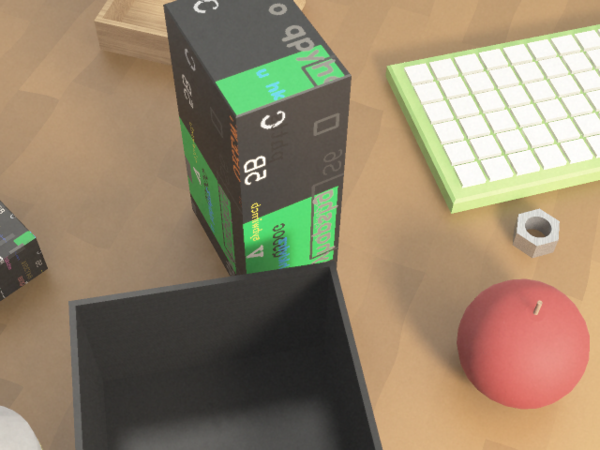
Question: To pick up the nut, how wide is it across?
[A] 27 mm
[B] 91 mm
[C] 50 mm
[D] 15 mm
Answer: [A]

Question: For this photo, is the nut or the box located at (261, 129) closer to the camera?
[A] the box
[B] the nut
Answer: [A]

